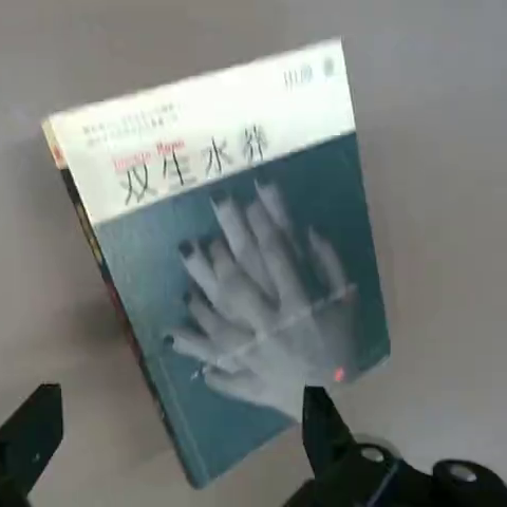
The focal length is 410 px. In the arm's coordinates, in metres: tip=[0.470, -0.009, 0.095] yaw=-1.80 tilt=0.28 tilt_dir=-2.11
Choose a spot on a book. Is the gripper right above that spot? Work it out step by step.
Book: pixel (216, 187)
Going straight down, the gripper lands at: (162, 336)
Gap right in the picture ≈ 0.032 m
Gap up in the picture ≈ 0.073 m
Picture right, in the arm's axes = (cos(yaw), sin(yaw)) = (cos(-1.80), sin(-1.80)) = (-0.227, -0.974)
Picture up, in the arm's axes = (-sin(yaw), cos(yaw)) = (0.974, -0.227)
Move = gap right · picture right + gap up · picture up = 0.032 · (-0.227, -0.974) + 0.073 · (0.974, -0.227) = (0.064, -0.048) m
Target = tip + move = (0.470, -0.009) + (0.064, -0.048) = (0.534, -0.057) m
Distance to move = √(0.064² + (-0.048)²) = 0.080 m
Lined up (within 0.02 m)? 0.080 ≥ 0.02, so no
